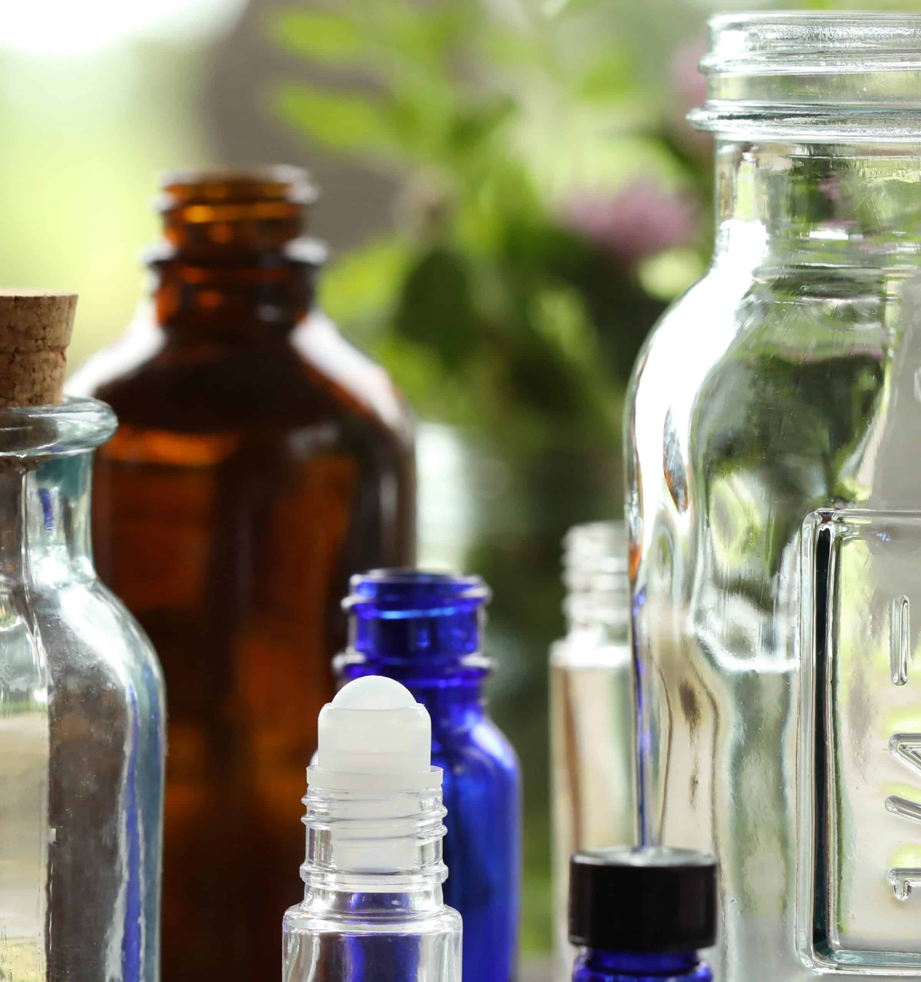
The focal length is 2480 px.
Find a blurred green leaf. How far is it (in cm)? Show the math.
Location: (340, 121)
Edge pixels: (275, 94), (399, 144)
Span in pixels = √((399 − 275)² + (144 − 94)²) = 134 px
Physical span ≈ 2.6 cm
Depth = focal length × physical span / span in pixels = 2480 × 2.6 / 134 = 48.1 cm
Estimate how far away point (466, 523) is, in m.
0.399
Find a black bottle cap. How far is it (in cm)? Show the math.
Location: (642, 898)
Edge pixels: (570, 898), (715, 900)
Span in pixels = √((715 − 570)² + (900 − 898)²) = 145 px
Physical span ≈ 1.7 cm
Depth = focal length × physical span / span in pixels = 2480 × 1.7 / 145 = 29.1 cm
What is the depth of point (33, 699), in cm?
28.1
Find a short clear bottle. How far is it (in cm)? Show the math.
Location: (589, 714)
Edge pixels: (562, 981), (601, 521)
Span in pixels = √((601 − 562)² + (981 − 521)²) = 462 px
Physical span ≈ 6.6 cm
Depth = focal length × physical span / span in pixels = 2480 × 6.6 / 462 = 35.4 cm
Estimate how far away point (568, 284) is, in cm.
44.3
